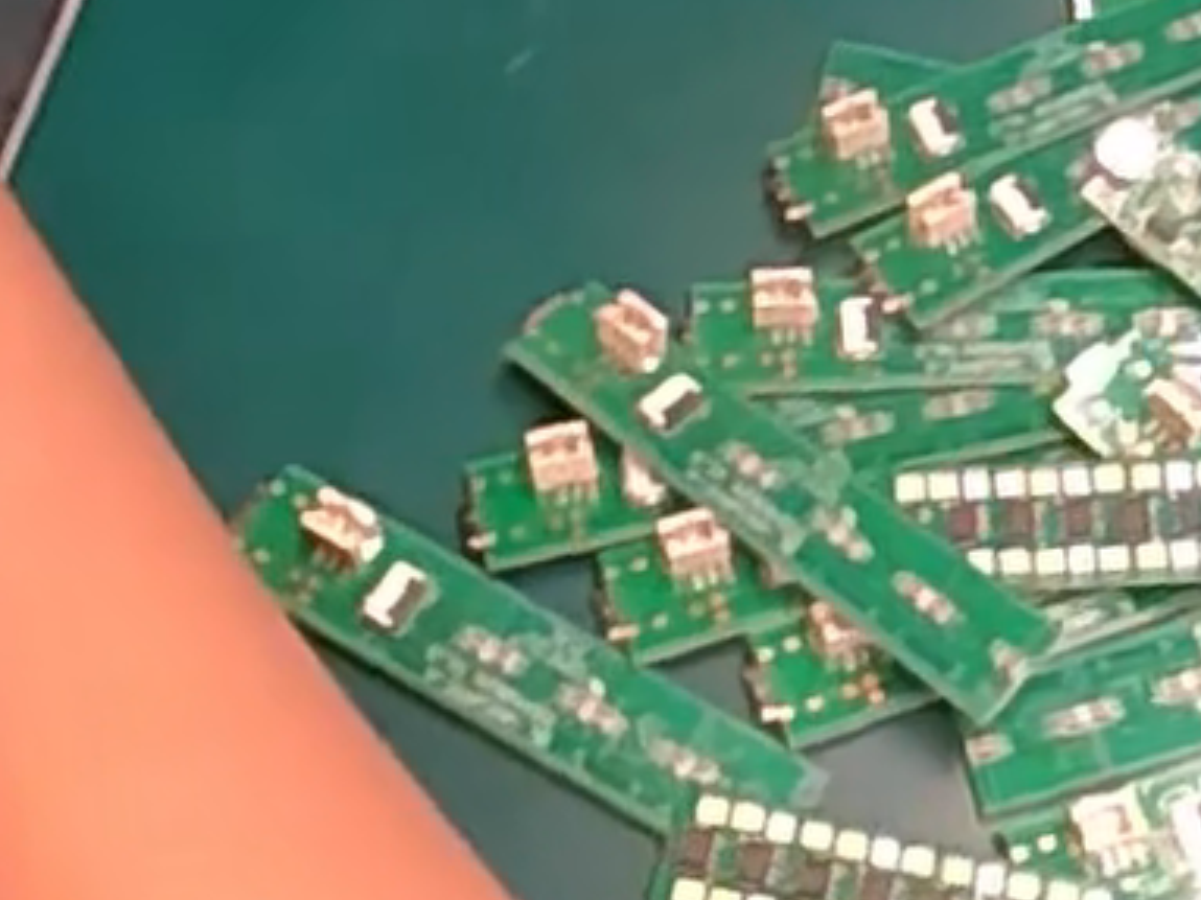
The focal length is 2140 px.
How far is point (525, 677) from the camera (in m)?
0.27
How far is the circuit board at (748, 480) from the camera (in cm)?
28.3
